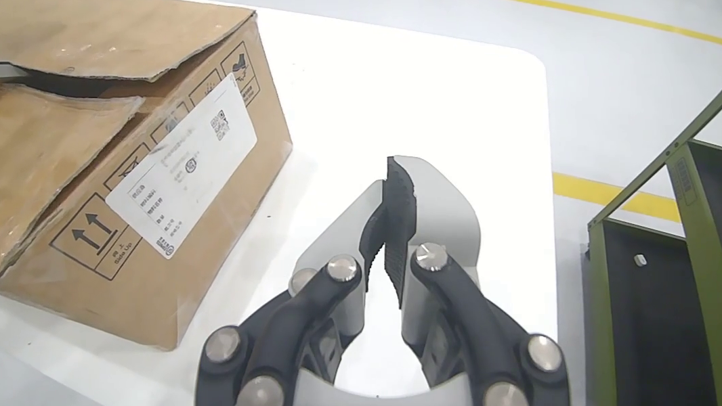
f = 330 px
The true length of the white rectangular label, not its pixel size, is 128mm.
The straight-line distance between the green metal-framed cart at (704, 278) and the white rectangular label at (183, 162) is 734mm.
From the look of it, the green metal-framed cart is 495mm from the camera.
